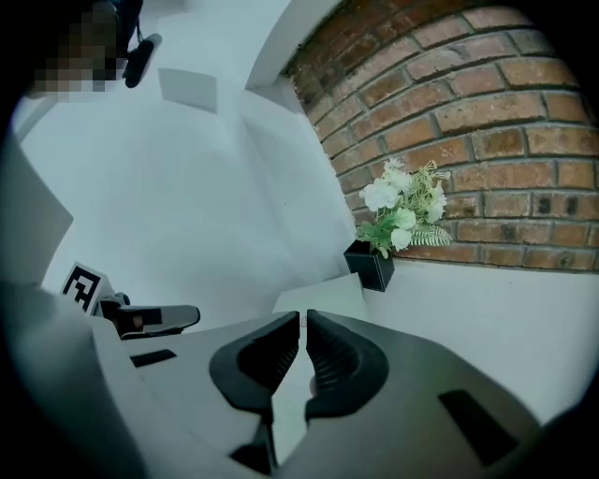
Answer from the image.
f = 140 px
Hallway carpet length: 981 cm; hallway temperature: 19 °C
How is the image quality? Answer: Slightly soft, with dark fisheye corners and a pixelated patch
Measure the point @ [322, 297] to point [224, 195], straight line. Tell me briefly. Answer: Best guess: 388 mm.
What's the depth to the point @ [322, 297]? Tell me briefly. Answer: Around 341 mm.
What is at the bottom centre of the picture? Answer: It is a pair of black gripper fingers.
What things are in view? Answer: Gripper jaws, potted flowers, brick wall, black-and-white marker, white surfaces
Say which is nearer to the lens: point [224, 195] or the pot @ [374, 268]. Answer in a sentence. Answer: The nearer one is the pot @ [374, 268].
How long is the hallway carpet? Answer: The hallway carpet is 981 cm long.
